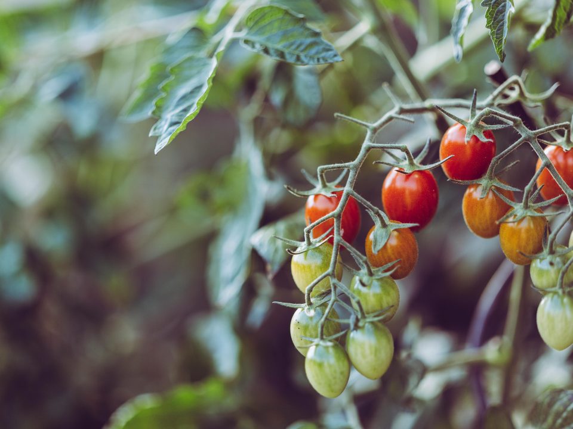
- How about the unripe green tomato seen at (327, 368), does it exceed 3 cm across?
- No.
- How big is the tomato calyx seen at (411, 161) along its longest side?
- 4 cm.
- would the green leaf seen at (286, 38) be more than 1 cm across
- Yes.
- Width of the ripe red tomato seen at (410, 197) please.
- 3 cm.
